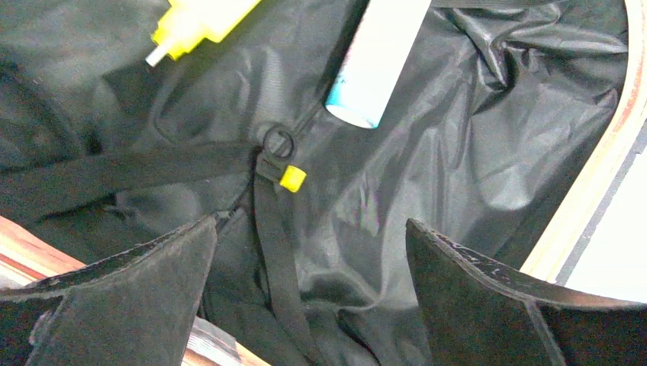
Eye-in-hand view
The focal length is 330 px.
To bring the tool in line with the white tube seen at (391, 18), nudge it right.
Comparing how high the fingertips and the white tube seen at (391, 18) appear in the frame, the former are lower.
